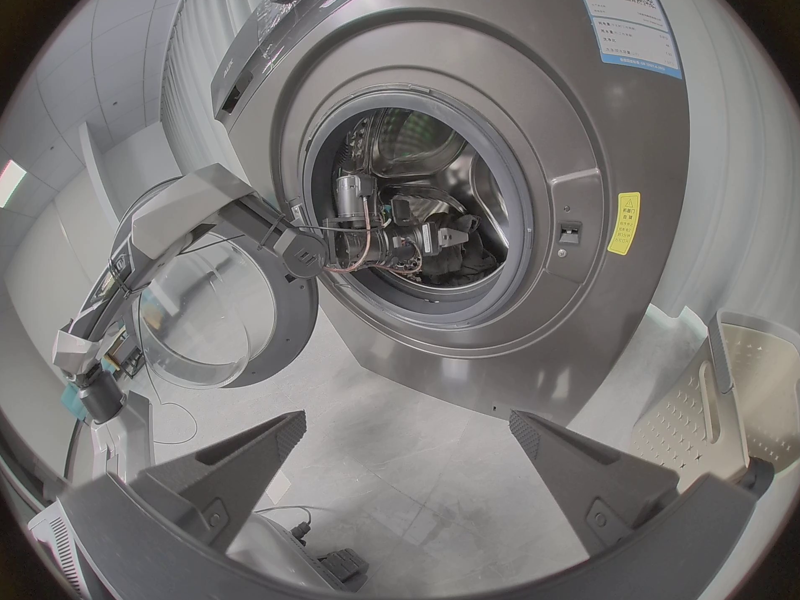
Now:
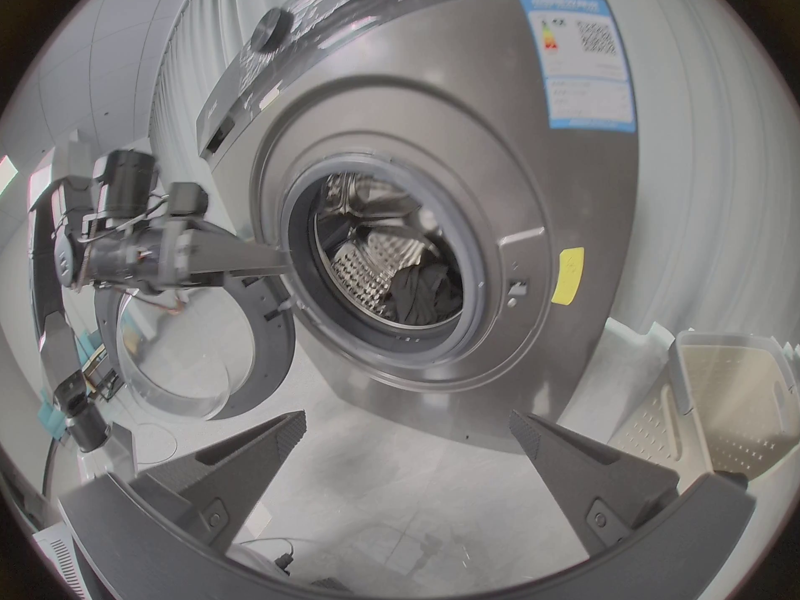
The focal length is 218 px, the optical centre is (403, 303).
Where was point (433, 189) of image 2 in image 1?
[477, 123]
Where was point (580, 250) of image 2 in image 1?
[636, 195]
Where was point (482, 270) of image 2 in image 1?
[530, 214]
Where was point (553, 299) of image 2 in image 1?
[610, 248]
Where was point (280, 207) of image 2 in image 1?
[303, 157]
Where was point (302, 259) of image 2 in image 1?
[326, 215]
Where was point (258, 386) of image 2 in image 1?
[278, 351]
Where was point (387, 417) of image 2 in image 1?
[411, 385]
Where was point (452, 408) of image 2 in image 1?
[479, 379]
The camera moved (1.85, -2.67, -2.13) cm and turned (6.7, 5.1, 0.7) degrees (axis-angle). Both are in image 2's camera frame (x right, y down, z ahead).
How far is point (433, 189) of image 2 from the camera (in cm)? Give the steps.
Match in image 1: (477, 123)
Lens distortion: too large to triangulate
Estimated depth ≈ 18.4 cm
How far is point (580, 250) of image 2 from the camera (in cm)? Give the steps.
Match in image 1: (636, 195)
Lens distortion: too large to triangulate
Estimated depth ≈ 15.1 cm
